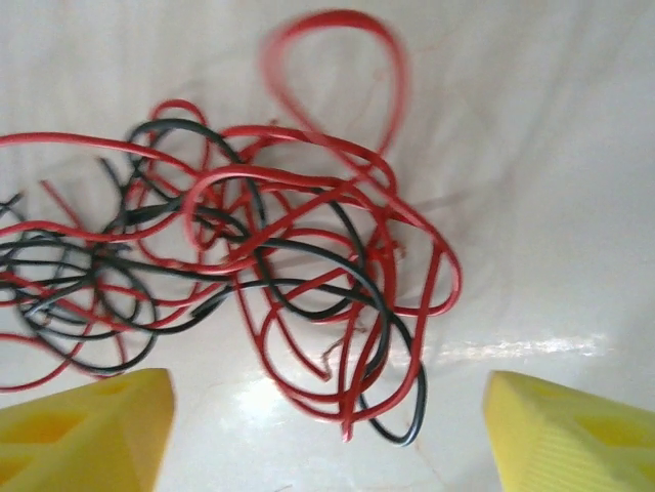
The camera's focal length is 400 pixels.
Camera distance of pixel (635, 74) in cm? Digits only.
11.6
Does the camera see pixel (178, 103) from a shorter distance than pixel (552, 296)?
No.
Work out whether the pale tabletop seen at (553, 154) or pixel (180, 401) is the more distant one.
pixel (180, 401)
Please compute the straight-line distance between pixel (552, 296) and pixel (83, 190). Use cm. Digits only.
22.7
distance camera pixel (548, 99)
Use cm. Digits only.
12.5
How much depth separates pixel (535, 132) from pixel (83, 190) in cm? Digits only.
8.5
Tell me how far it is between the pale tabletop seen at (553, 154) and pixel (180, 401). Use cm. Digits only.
21.4
